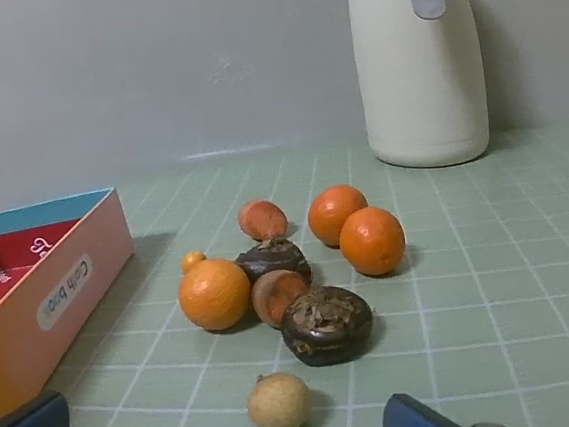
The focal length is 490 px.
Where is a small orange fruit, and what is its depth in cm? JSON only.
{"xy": [371, 235], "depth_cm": 26.5}
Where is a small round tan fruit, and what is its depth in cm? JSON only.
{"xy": [277, 403], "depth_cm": 18.1}
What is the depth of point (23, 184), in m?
0.710
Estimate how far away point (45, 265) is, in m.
0.275
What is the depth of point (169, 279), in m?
0.343
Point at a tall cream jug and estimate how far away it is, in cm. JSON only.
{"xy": [415, 38], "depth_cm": 36.0}
